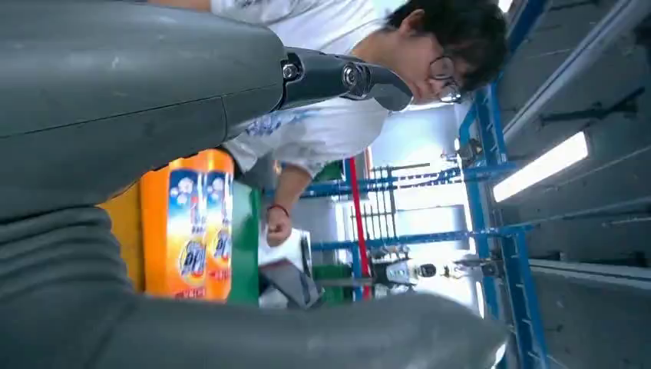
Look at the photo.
- What's the camera depth reading for point x=147, y=282? In cm, please. Leave out the unit.
= 39.0
- What's the camera depth reading for point x=160, y=280? In cm, please. Leave out the unit.
= 37.9
- What's the camera depth reading for point x=164, y=187? In cm, please. Leave out the unit.
= 38.2
- What's the camera depth reading for point x=168, y=286? In cm, please. Leave out the unit.
= 38.0
